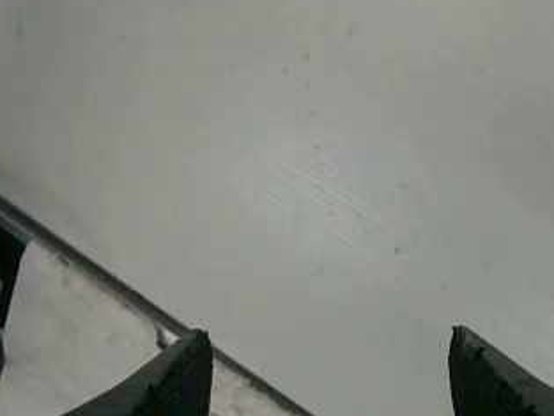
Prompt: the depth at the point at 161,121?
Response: Around 46.3 centimetres

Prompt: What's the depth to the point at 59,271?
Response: Around 50.1 centimetres

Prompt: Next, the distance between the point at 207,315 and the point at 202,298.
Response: Around 1.2 centimetres

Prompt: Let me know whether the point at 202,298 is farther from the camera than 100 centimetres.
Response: No

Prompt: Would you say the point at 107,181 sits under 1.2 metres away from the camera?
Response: Yes

